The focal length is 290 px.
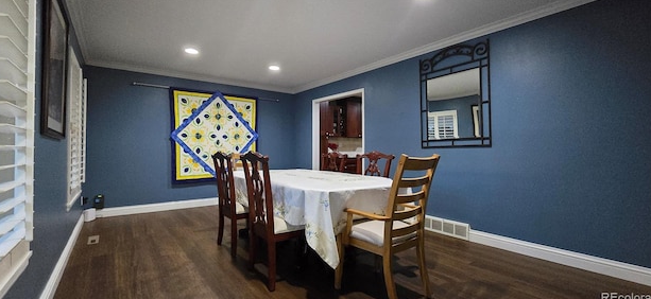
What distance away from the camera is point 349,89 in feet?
15.1

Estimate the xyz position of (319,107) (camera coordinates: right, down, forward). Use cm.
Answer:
(-12, -79, 546)

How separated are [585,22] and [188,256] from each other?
12.9ft

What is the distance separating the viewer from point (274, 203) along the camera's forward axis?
88.2 inches

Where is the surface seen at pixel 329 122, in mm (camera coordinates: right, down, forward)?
(85, -531, 5668)

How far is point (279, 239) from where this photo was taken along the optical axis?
2008 millimetres

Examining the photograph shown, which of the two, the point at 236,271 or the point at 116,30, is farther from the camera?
the point at 116,30

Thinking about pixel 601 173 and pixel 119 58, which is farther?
pixel 119 58

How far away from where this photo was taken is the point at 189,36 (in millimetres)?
3210

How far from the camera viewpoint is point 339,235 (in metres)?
1.90

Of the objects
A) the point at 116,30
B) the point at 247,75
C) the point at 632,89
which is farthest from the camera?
the point at 247,75

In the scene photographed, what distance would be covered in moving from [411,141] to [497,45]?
1.38 m

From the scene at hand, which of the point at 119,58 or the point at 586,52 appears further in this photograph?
the point at 119,58

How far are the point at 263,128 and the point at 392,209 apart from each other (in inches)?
171

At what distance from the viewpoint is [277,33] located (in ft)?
10.2

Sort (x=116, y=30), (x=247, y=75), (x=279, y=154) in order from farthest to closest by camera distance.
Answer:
(x=279, y=154), (x=247, y=75), (x=116, y=30)

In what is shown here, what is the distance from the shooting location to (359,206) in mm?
1961

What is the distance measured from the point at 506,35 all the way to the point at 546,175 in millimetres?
1392

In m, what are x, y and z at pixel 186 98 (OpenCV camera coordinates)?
(-2.25, -0.83, 4.72)

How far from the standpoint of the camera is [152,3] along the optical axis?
2504 mm

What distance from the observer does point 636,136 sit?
2.09 meters

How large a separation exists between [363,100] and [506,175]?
2173 mm

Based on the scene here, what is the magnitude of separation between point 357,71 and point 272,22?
1.88 m
